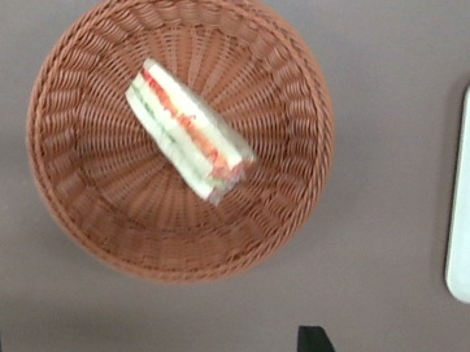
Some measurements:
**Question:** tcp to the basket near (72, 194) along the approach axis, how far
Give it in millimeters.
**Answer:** 354 mm

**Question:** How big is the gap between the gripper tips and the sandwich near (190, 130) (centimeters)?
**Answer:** 28.5 cm

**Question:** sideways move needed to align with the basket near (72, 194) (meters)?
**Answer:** 0.107 m left

